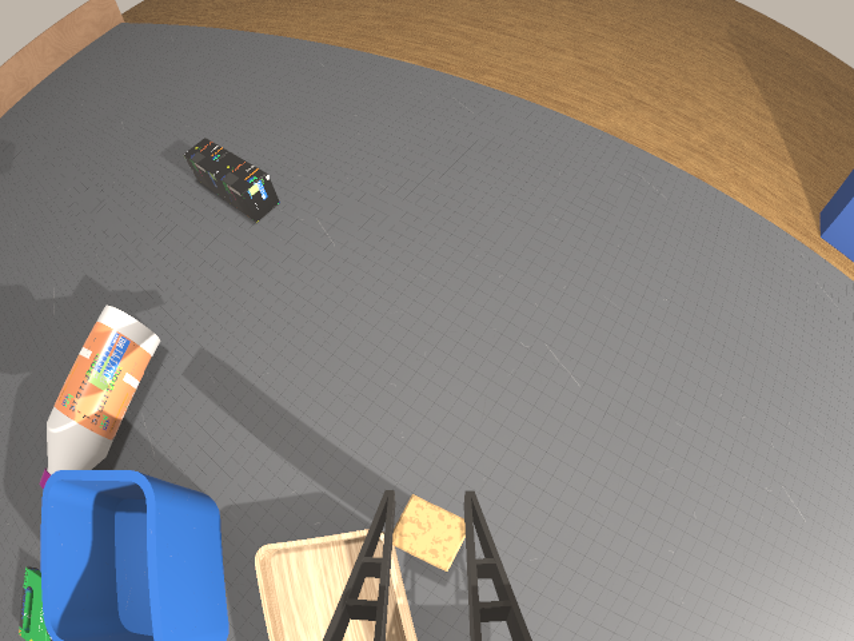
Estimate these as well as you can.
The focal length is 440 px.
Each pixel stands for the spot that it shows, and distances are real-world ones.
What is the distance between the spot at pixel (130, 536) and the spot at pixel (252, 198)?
Around 0.290 m.
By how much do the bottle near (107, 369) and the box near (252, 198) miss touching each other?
Around 0.136 m.
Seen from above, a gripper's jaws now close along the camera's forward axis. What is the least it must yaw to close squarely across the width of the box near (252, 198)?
Around 38°.
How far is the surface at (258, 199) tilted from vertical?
Around 0°.
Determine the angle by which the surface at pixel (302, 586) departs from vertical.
Around 90°.
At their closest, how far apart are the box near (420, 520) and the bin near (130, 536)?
Around 0.124 m.
